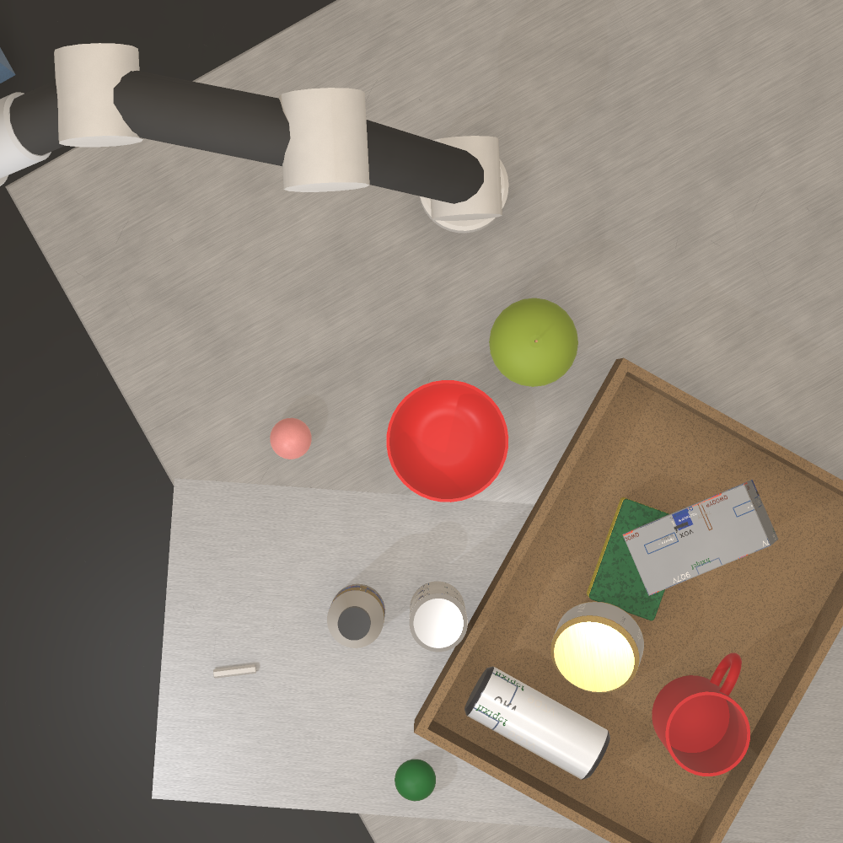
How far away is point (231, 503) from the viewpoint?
6.541ft

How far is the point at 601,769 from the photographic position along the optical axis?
1.993 metres

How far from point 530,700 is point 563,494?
20.0 centimetres

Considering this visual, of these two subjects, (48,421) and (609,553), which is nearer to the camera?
(609,553)

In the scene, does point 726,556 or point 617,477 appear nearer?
point 726,556

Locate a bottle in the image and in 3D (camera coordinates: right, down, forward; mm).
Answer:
(356, 615), at (-60, 177, 1880)

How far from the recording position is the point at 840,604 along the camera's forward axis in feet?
6.326

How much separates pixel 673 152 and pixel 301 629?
1.917 feet

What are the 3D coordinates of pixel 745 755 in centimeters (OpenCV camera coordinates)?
(30.9, 31.9, 196.9)

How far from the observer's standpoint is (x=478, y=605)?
6.540 feet

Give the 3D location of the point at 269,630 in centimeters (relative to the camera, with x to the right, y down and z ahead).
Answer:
(-14.7, 20.3, 199.5)

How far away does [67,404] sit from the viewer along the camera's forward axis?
2718mm

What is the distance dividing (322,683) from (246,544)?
15.3 centimetres

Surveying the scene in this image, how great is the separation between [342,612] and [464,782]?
0.240m

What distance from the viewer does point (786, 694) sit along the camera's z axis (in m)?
1.946

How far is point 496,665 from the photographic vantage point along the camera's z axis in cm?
199.2

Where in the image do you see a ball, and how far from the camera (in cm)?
(290, 438), 195.3 cm

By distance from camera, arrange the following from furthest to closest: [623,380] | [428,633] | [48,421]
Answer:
1. [48,421]
2. [623,380]
3. [428,633]

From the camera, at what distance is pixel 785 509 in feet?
6.531
